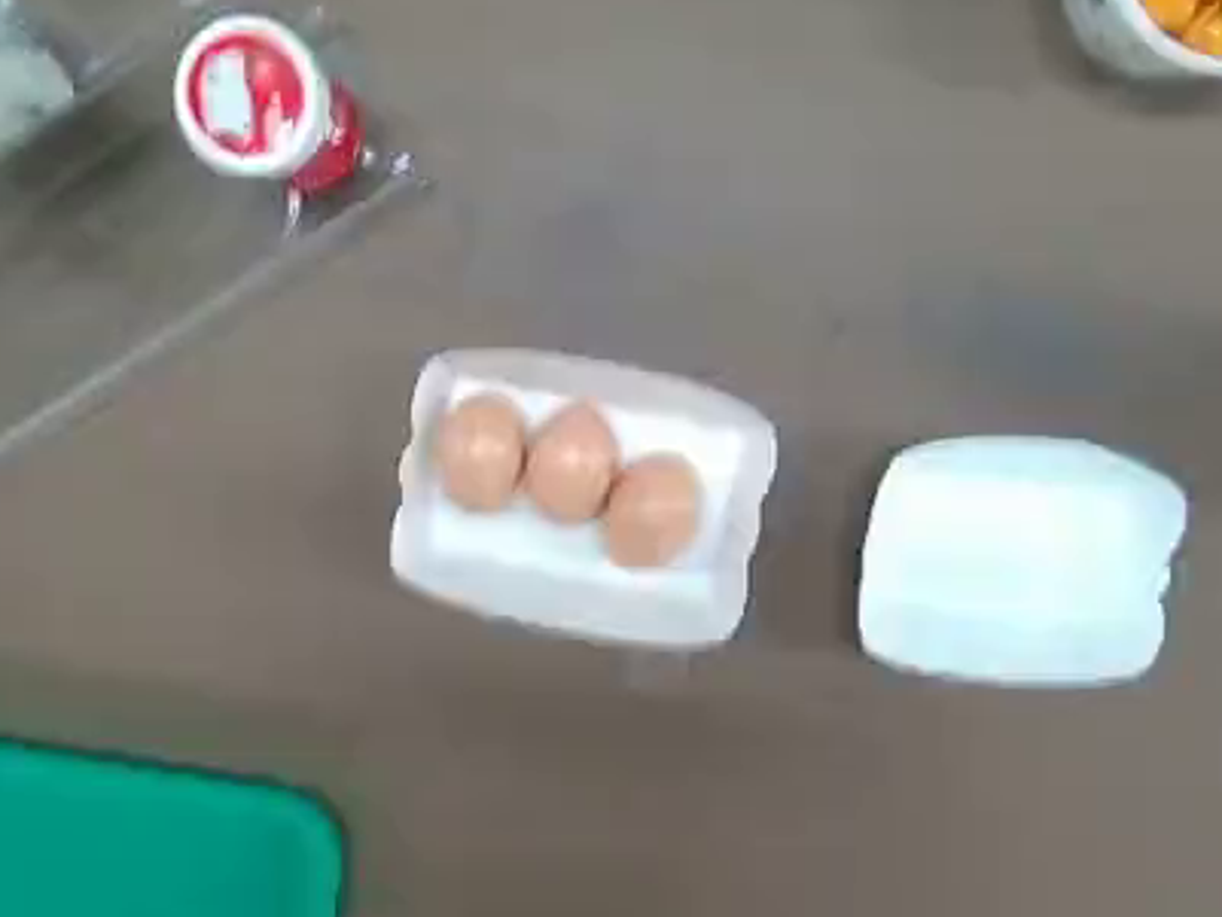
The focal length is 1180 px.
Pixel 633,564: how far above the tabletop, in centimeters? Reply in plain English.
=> Measured up from the tabletop, pixel 633,564 is at 3.3 cm.
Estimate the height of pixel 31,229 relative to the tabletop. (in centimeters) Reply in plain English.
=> Relative to the tabletop, the height of pixel 31,229 is 0.0 cm.
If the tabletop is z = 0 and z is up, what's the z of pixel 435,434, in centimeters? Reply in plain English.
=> Measured up from the tabletop, pixel 435,434 is at 1.7 cm.
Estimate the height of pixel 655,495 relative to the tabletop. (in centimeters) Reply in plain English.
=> Pixel 655,495 is 3.4 cm above the tabletop.
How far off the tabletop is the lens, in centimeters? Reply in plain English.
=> The camera is 58.5 cm above the tabletop.
